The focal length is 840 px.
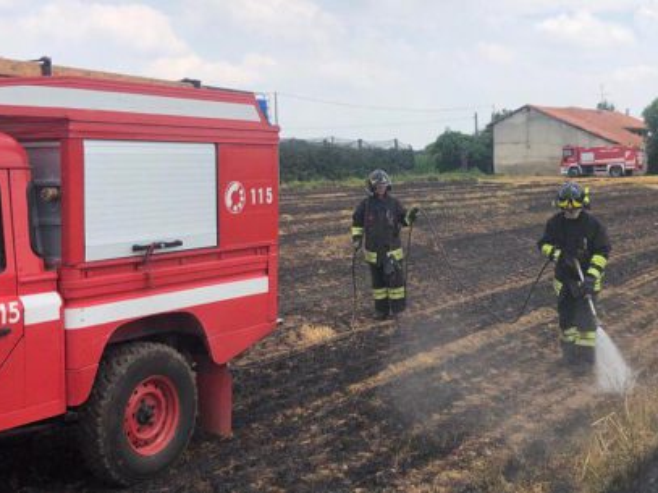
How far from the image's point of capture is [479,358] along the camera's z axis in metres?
7.96

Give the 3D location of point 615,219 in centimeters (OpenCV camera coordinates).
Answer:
(811, -78, 2363)

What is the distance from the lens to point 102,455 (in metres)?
4.69

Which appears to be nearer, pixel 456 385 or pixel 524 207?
pixel 456 385

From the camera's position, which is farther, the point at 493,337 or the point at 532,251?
the point at 532,251

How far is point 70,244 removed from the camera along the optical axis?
4.49m

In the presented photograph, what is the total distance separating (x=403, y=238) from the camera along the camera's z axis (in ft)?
57.7

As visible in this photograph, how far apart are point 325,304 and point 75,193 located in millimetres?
6288

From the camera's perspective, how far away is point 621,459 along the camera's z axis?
15.9 feet

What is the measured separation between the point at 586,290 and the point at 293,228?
515 inches

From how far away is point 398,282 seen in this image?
9706 mm

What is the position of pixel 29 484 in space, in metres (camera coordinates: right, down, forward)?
(-1.76, 1.40, 4.97)

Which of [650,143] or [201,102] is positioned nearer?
[201,102]

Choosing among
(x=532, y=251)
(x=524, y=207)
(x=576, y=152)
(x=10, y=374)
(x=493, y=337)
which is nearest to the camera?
(x=10, y=374)

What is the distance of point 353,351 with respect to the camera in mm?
8153

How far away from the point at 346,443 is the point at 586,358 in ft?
9.88

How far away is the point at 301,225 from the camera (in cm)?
2097

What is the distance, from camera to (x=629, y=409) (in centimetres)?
580

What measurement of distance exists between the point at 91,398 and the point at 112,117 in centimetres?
159

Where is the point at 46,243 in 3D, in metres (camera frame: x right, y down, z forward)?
(-1.55, -0.02, 4.64)

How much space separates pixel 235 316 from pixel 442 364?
9.12 ft

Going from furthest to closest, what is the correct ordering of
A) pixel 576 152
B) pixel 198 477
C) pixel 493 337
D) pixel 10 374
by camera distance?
pixel 576 152 → pixel 493 337 → pixel 198 477 → pixel 10 374

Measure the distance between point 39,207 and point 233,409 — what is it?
96.1 inches
